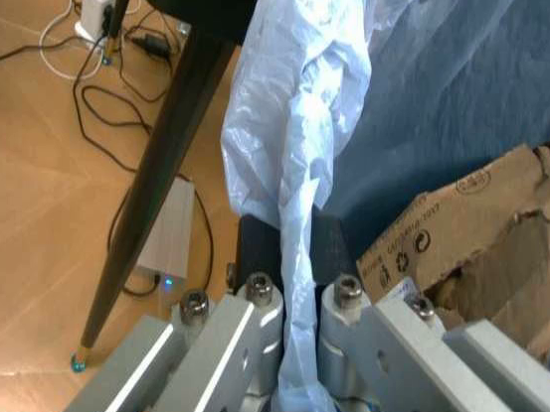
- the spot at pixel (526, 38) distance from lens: 6 inches.
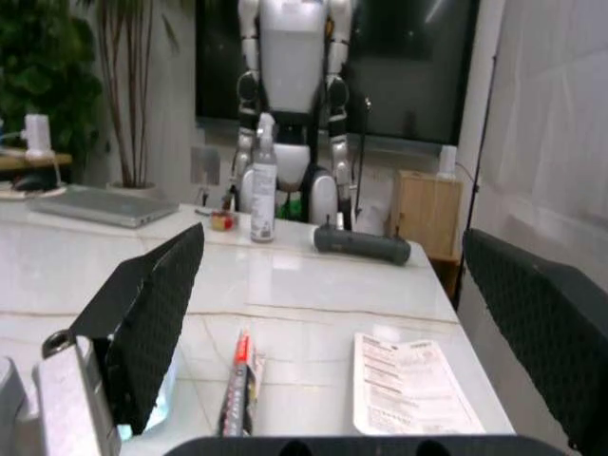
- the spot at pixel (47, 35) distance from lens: 92 inches.
